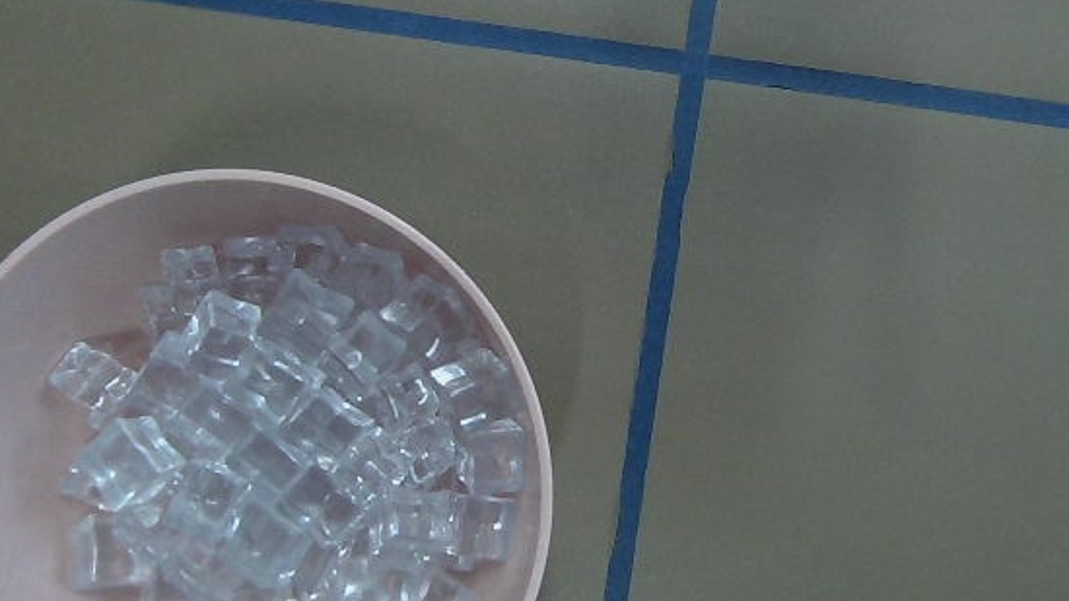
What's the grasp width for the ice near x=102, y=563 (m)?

0.022 metres.

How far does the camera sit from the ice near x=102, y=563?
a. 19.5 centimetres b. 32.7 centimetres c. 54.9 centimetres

b. 32.7 centimetres

